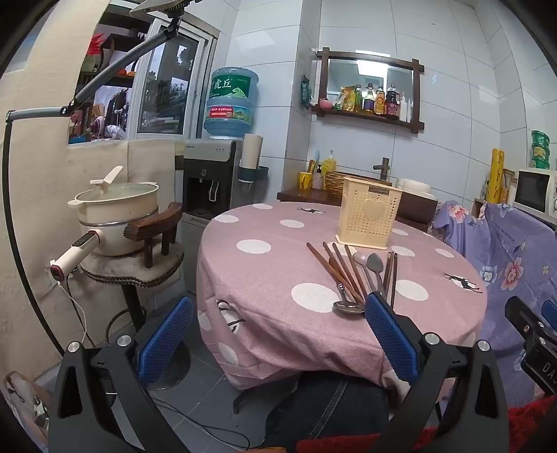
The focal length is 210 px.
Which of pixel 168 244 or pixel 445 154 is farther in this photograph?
pixel 445 154

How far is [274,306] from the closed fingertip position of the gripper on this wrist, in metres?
0.148

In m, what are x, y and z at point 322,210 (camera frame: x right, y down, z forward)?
(0.170, -0.092, 0.828)

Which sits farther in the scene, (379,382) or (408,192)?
(408,192)

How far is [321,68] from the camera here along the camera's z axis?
117.3cm

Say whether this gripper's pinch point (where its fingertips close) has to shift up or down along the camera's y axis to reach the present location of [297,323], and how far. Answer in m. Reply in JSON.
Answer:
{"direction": "down", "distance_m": 0.072}

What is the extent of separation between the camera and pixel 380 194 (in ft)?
1.472

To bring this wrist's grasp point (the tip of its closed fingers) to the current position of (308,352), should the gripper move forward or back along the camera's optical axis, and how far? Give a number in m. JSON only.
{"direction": "forward", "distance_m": 0.094}

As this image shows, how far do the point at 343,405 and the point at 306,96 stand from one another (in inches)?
53.21

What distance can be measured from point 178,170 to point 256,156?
458 millimetres

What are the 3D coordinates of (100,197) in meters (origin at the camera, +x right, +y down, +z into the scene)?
(-0.488, -0.100, 0.423)

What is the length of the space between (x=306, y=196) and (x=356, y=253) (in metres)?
0.710

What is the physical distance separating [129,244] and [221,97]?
0.831m

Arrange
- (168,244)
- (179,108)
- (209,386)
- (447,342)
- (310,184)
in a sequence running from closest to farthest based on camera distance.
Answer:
1. (447,342)
2. (168,244)
3. (209,386)
4. (179,108)
5. (310,184)

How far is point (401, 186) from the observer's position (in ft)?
2.849

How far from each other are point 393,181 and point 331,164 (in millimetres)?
440

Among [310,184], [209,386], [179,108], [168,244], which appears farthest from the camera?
[310,184]

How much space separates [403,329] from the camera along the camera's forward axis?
0.239 ft

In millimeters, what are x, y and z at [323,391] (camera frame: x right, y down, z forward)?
(63, 221, 236)

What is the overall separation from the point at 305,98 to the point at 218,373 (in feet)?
5.021

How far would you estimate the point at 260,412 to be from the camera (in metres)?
0.650

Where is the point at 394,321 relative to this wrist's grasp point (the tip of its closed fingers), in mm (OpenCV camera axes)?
(52, 4, -51)

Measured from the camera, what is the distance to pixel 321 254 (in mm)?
432

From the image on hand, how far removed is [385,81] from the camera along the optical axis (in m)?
1.060

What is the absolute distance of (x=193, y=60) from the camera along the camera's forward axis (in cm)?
88.7

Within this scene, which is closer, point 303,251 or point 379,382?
point 379,382

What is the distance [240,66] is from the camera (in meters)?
1.038
